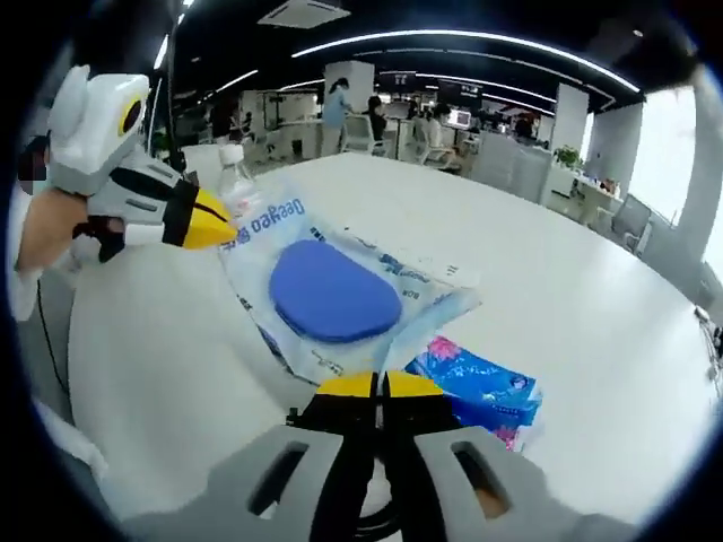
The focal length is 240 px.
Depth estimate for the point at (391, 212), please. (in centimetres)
About 49.6 cm.
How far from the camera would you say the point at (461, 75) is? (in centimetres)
Estimated at 382.6 cm.
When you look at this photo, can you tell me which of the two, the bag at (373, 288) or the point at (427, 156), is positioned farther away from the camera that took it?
It's the point at (427, 156).
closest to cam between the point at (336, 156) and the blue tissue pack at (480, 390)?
Pretty sure it's the blue tissue pack at (480, 390).
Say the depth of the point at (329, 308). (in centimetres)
Somewhere near 15.8 cm.
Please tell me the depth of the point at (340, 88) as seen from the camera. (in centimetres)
280.6 cm.
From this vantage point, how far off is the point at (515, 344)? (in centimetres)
It's about 23.5 cm away.
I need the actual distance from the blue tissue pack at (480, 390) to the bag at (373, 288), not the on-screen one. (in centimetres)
About 13.7 cm.
